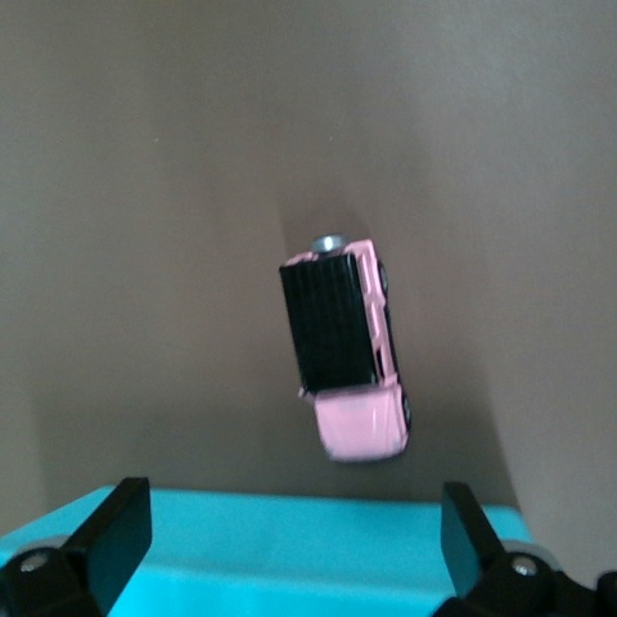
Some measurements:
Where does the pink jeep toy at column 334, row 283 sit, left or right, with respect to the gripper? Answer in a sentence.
To line up with the pink jeep toy at column 334, row 283, the gripper must shift right.

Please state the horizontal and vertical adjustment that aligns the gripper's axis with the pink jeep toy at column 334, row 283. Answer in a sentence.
The alignment correction needed for the pink jeep toy at column 334, row 283 in the tool frame is 1.2 centimeters to the right and 6.3 centimeters up.

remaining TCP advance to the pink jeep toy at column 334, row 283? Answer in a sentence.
The along-axis distance from the fingertips to the pink jeep toy at column 334, row 283 works out to 9.8 centimeters.

